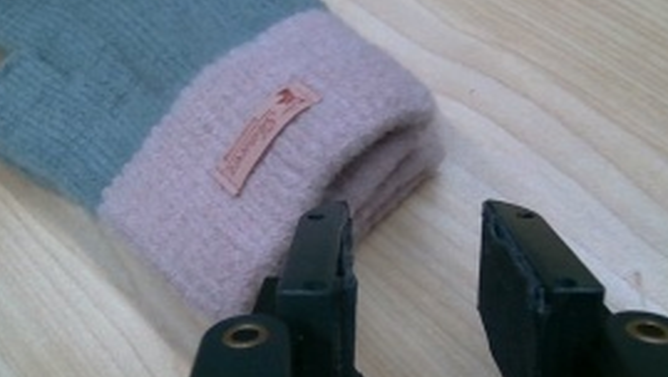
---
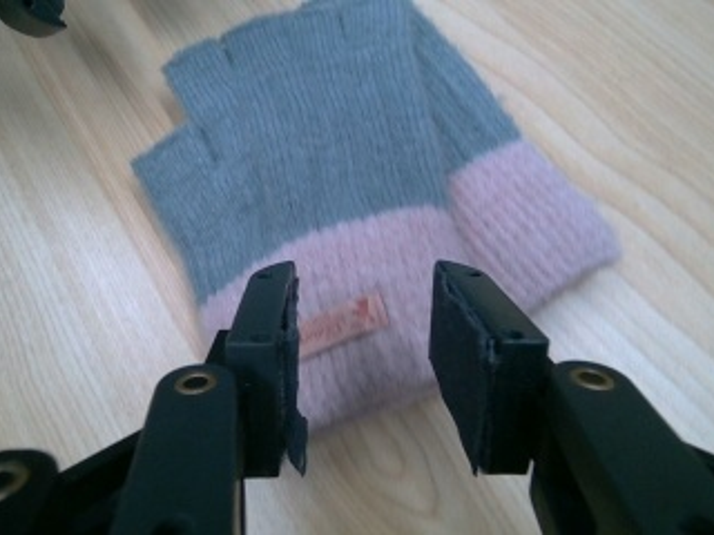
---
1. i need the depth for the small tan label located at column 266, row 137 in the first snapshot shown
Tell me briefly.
Depth: 13.0 centimetres.
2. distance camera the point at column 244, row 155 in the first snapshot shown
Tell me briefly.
Around 13.1 centimetres.
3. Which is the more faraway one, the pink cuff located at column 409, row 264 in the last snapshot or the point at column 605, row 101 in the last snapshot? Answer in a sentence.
That would be the point at column 605, row 101 in the last snapshot.
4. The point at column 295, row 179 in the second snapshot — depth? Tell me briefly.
Around 16.0 centimetres.
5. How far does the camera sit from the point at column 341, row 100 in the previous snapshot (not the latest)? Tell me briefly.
Close to 13.0 centimetres.
